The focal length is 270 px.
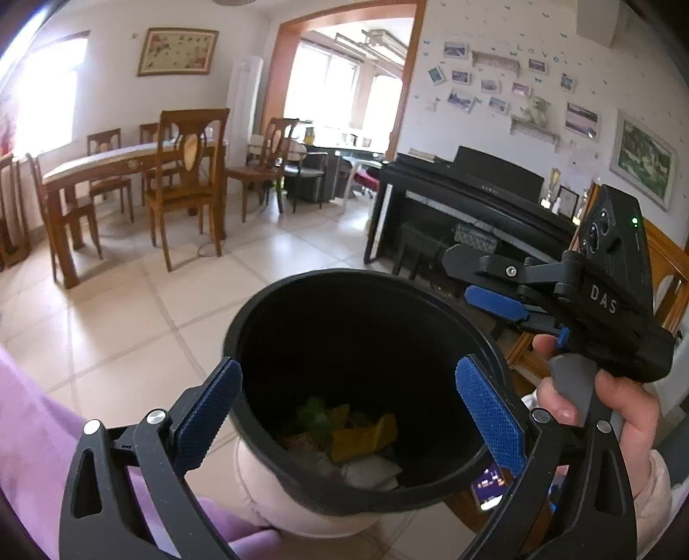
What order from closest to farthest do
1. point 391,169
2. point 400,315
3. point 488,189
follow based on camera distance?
point 400,315, point 488,189, point 391,169

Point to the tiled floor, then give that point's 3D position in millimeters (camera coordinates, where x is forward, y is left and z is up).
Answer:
[128, 323], at (983, 1072, -173)

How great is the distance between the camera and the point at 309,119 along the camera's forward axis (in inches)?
132.22

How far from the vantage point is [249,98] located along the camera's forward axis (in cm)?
236.5

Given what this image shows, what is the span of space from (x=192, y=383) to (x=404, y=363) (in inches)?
34.71

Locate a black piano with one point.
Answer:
[473,194]

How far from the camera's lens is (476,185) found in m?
1.25

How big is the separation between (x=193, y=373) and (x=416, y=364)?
0.93 metres

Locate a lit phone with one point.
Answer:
(488, 484)

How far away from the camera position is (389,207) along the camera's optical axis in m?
1.76

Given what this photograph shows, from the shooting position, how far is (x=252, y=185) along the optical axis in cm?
285.2

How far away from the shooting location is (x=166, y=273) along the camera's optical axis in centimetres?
137.5

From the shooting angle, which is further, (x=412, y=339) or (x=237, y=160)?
(x=237, y=160)

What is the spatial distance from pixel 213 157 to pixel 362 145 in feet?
9.96

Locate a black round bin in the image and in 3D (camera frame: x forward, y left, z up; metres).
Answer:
[258, 310], at (0.238, 0.082, -0.021)

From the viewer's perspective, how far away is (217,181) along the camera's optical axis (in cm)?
145.6

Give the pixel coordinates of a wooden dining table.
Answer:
[99, 166]

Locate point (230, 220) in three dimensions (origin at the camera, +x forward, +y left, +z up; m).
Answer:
(2.177, 1.039, 0.613)

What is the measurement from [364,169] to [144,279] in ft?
7.55

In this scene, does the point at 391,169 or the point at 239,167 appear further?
the point at 239,167

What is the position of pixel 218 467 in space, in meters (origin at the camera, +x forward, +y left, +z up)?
(0.614, 0.394, -0.549)

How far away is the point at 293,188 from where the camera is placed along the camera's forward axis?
2645mm
